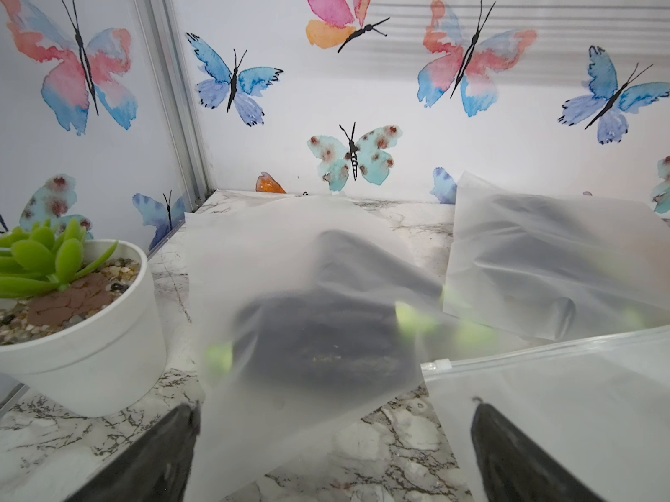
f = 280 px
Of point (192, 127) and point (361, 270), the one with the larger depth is point (192, 127).
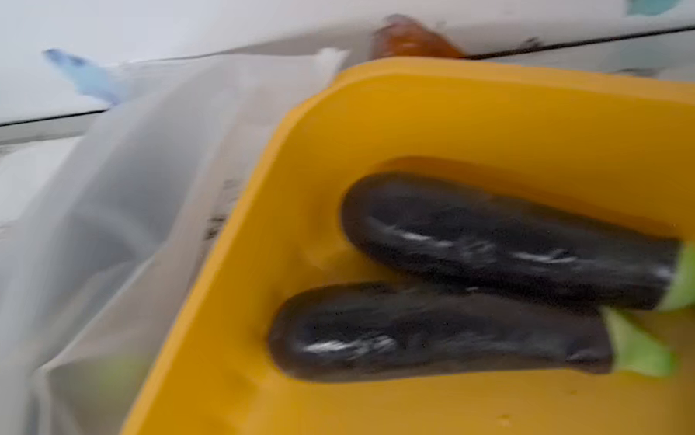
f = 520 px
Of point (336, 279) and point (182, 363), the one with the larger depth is point (336, 279).
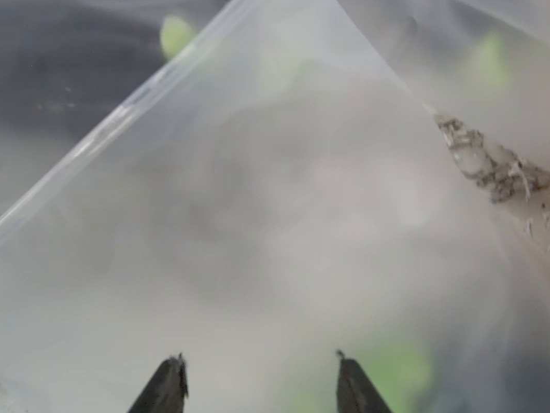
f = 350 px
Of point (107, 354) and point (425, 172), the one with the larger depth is point (425, 172).
